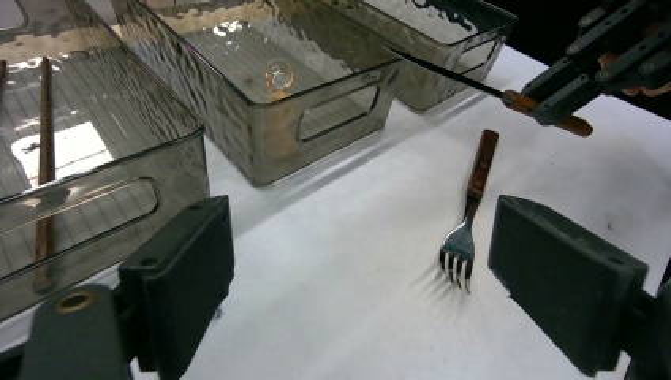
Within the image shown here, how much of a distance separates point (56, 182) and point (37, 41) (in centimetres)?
26.9

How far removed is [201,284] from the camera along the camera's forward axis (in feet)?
0.255

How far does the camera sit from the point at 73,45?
1.102 feet

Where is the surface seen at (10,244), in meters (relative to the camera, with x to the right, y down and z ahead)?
(-0.192, 0.032, 0.201)

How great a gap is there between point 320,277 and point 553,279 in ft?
0.527

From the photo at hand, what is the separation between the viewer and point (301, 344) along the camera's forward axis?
19.2cm

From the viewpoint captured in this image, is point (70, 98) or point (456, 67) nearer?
point (70, 98)

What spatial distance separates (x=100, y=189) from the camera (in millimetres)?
162

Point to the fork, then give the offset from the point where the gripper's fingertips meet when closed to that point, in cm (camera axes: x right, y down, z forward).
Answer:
[466, 214], offset (9.3, 1.2, 15.7)

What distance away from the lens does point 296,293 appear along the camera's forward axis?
21.2 centimetres

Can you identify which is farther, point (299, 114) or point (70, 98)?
point (70, 98)

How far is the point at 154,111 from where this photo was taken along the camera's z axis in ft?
0.806

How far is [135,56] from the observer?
0.726ft

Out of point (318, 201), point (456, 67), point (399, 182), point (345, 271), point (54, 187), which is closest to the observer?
point (54, 187)

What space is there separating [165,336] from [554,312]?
0.269 feet

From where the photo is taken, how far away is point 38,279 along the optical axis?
17.1cm

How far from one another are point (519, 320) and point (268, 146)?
0.201 m

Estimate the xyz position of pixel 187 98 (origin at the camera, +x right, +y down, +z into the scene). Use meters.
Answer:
(-0.124, -0.077, 0.288)
